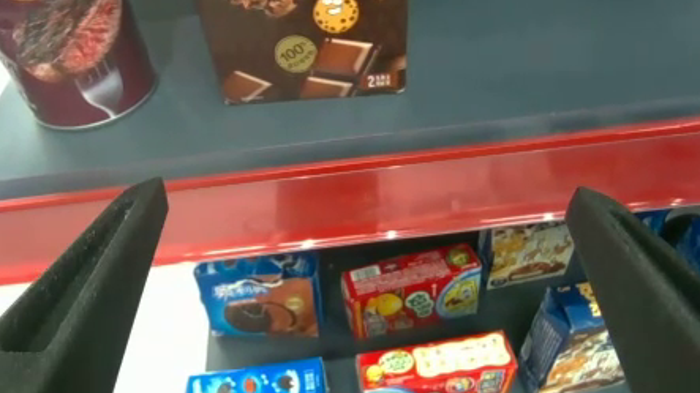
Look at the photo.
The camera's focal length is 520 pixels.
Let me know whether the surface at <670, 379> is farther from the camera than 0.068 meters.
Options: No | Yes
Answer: Yes
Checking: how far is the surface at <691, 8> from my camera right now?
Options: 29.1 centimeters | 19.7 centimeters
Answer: 29.1 centimeters
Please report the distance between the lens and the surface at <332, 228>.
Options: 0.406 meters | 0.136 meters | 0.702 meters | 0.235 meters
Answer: 0.235 meters
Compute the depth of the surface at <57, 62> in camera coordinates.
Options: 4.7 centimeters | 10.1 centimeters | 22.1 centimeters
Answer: 22.1 centimeters
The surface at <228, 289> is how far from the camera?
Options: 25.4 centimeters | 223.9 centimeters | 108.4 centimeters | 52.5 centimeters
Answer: 52.5 centimeters
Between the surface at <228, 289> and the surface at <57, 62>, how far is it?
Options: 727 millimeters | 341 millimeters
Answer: 341 millimeters
